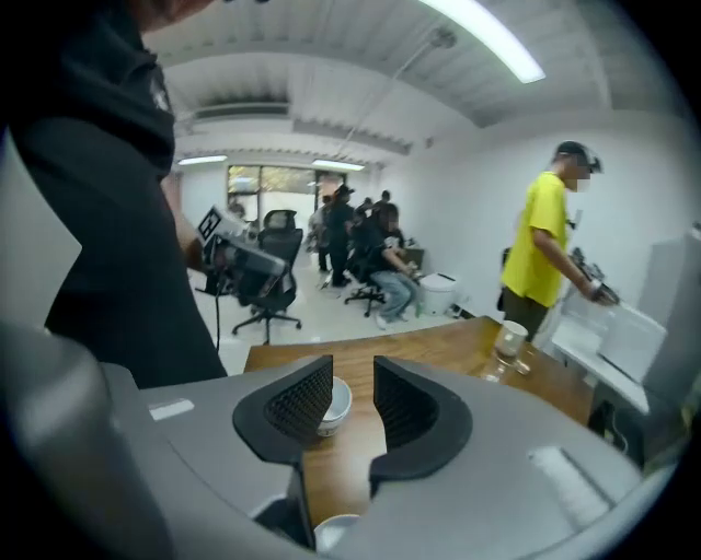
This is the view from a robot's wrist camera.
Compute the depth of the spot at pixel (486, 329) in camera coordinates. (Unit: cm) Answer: 56.6 cm
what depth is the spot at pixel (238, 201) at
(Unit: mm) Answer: 3615 mm
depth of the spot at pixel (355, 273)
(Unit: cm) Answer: 201.8 cm
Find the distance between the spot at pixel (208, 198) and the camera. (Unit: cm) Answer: 309.5 cm
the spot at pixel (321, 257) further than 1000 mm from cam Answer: yes
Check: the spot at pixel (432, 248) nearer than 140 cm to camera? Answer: no
